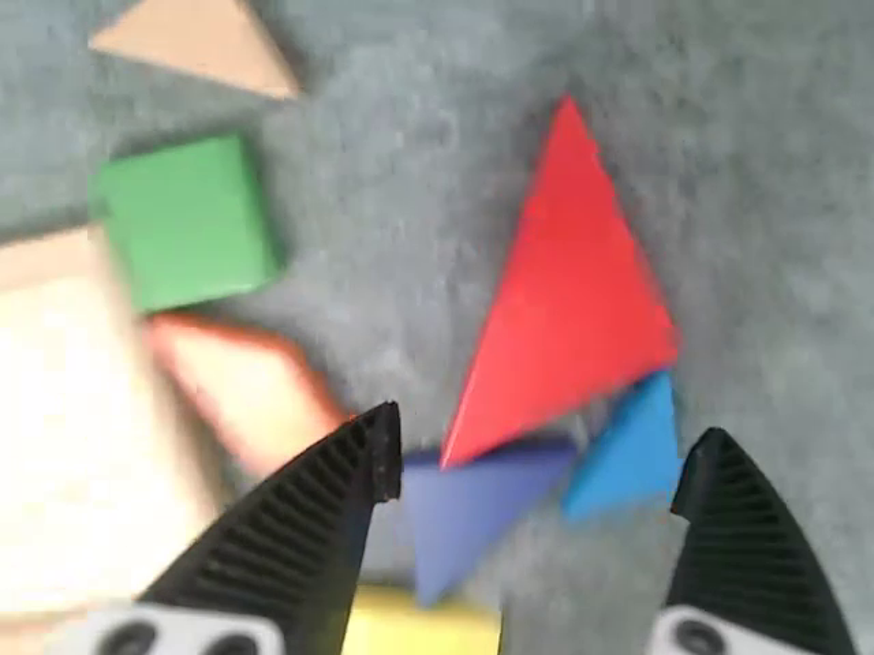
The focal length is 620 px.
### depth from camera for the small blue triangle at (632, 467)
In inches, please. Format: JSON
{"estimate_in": 6.3}

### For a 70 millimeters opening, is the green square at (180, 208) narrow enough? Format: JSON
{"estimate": true}

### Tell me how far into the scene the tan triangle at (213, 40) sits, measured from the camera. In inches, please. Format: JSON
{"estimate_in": 5.1}

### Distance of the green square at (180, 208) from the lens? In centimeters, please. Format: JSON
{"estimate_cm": 14.1}

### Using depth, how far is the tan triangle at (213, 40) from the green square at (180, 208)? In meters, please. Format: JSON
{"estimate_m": 0.037}

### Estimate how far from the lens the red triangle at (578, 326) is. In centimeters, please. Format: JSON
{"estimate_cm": 15.3}

